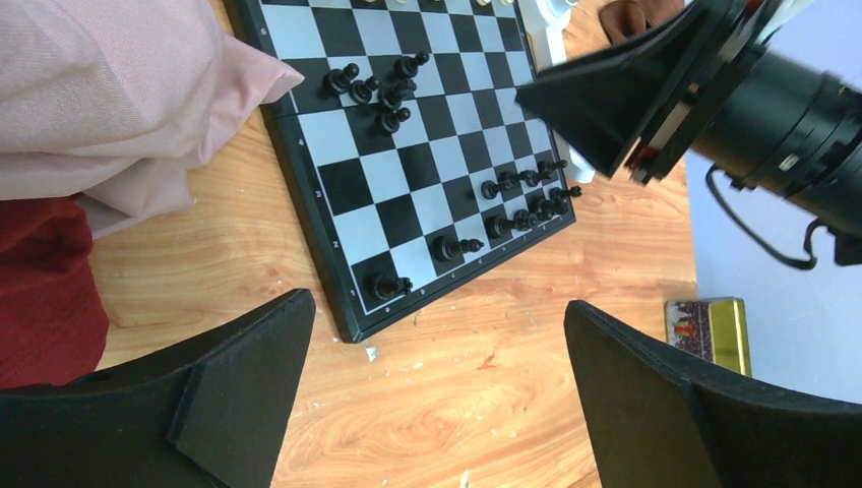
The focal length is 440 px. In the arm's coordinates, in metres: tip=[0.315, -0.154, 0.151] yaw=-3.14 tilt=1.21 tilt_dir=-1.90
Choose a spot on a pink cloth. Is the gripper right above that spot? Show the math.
Pink cloth: at (130, 97)
Where the gripper would land: (277, 316)
Offset right in the picture ≈ -0.093 m
Offset up in the picture ≈ 0.044 m
Picture right, in the arm's axes = (cos(yaw), sin(yaw)) = (cos(-3.14), sin(-3.14)) = (-1.000, -0.002)
Picture up, in the arm's axes = (-sin(yaw), cos(yaw)) = (0.002, -1.000)
Move = offset right × picture right + offset up × picture up = -0.093 × (-1.000, -0.002) + 0.044 × (0.002, -1.000) = (0.093, -0.044) m
Target = tip + move = (0.315, -0.154) + (0.093, -0.044) = (0.408, -0.198) m
Length of the move = √(0.093² + (-0.044)²) = 0.103 m
Lined up (within 0.02 m)? 0.103 ≥ 0.02, so no
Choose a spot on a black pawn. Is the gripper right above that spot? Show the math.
Black pawn: at (340, 76)
Where the gripper would land: (277, 316)
Offset right in the picture ≈ 0.011 m
Offset up in the picture ≈ 0.145 m
Picture right, in the arm's axes = (cos(yaw), sin(yaw)) = (cos(-3.14), sin(-3.14)) = (-1.000, -0.002)
Picture up, in the arm's axes = (-sin(yaw), cos(yaw)) = (0.002, -1.000)
Move = offset right × picture right + offset up × picture up = 0.011 × (-1.000, -0.002) + 0.145 × (0.002, -1.000) = (-0.011, -0.145) m
Target = tip + move = (0.315, -0.154) + (-0.011, -0.145) = (0.304, -0.299) m
Length of the move = √((-0.011)² + (-0.145)²) = 0.145 m
Lined up (within 0.02 m)? 0.145 ≥ 0.02, so no
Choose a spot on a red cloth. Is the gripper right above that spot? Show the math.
Red cloth: at (52, 312)
Where the gripper would land: (277, 316)
Offset right in the picture ≈ -0.100 m
Offset up in the picture ≈ -0.006 m
Picture right, in the arm's axes = (cos(yaw), sin(yaw)) = (cos(-3.14), sin(-3.14)) = (-1.000, -0.002)
Picture up, in the arm's axes = (-sin(yaw), cos(yaw)) = (0.002, -1.000)
Move = offset right × picture right + offset up × picture up = -0.100 × (-1.000, -0.002) + (-0.006) × (0.002, -1.000) = (0.100, 0.006) m
Target = tip + move = (0.315, -0.154) + (0.100, 0.006) = (0.415, -0.148) m
Length of the move = √(0.100² + 0.006²) = 0.100 m
Lined up (within 0.02 m)? 0.100 ≥ 0.02, so no
